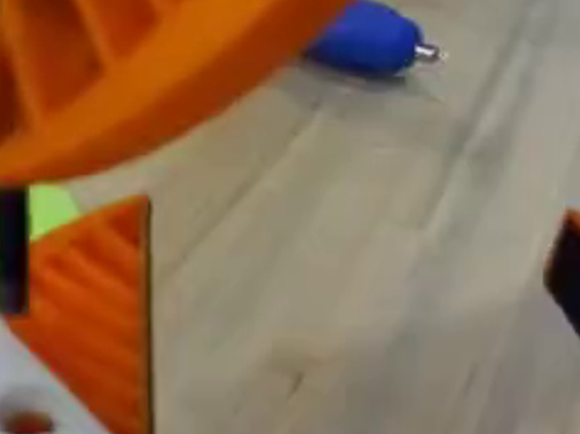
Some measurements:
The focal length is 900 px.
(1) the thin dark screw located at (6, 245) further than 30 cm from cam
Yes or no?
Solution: no
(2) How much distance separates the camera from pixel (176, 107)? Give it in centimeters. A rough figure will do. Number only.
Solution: 11
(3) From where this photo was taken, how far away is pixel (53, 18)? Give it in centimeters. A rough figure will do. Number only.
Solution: 11
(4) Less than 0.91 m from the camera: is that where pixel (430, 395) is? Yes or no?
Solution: yes
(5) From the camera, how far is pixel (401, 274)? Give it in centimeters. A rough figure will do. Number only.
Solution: 46
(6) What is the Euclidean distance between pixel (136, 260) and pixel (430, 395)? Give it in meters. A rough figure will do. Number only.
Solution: 0.26
